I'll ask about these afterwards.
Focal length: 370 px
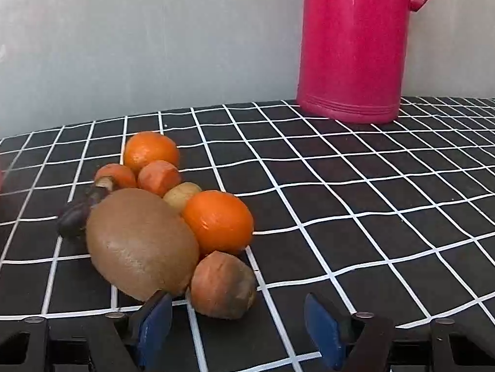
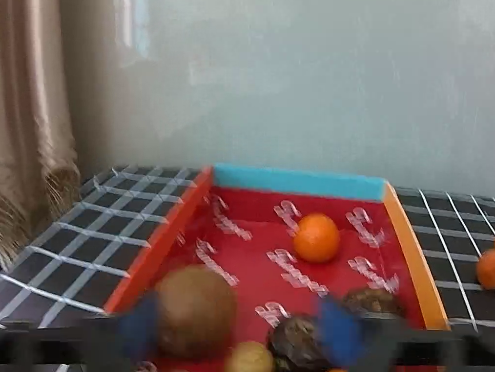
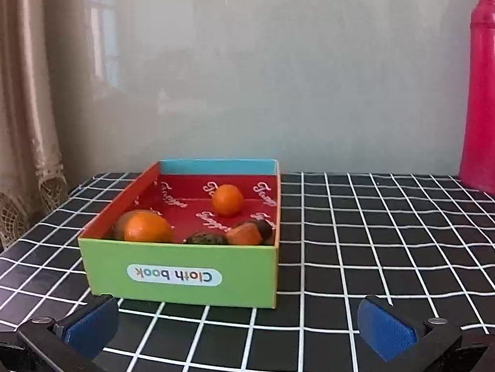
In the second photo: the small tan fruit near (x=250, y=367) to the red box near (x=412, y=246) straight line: 14cm
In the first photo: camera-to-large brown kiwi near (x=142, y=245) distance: 16cm
